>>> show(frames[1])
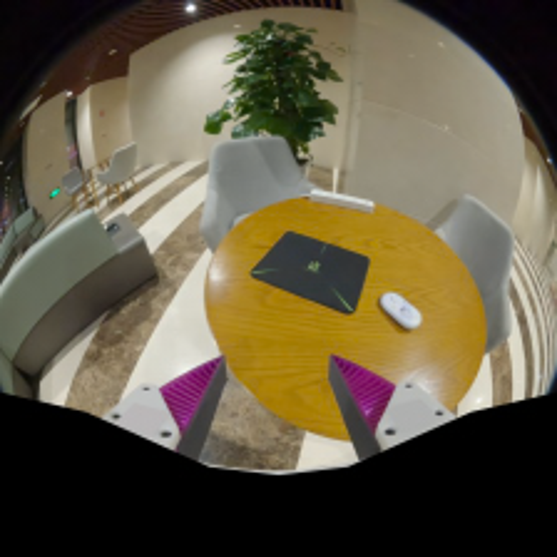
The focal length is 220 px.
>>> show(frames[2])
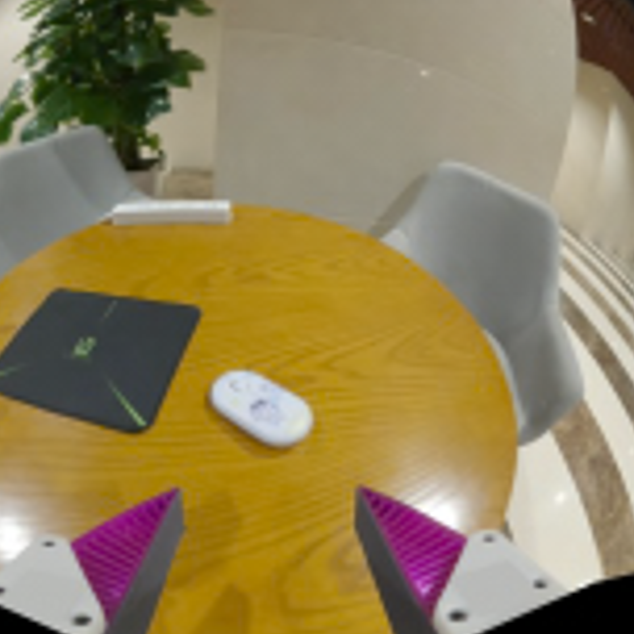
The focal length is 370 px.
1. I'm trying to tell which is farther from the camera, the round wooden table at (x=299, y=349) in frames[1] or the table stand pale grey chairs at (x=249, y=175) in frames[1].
Farther: the table stand pale grey chairs
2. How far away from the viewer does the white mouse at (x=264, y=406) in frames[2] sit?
Estimated at 33.3 centimeters.
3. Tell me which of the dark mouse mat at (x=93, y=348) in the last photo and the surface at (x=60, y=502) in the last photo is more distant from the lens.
The dark mouse mat at (x=93, y=348) in the last photo is the farther one.
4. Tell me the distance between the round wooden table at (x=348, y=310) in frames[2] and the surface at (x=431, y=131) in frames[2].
I'd say 96.1 centimeters.
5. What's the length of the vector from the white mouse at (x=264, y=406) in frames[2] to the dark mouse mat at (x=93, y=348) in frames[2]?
Best guess: 22.6 centimeters.
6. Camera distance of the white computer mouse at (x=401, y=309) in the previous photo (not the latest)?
About 40.6 centimeters.
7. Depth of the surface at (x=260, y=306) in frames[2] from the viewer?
Depth: 48.9 centimeters.
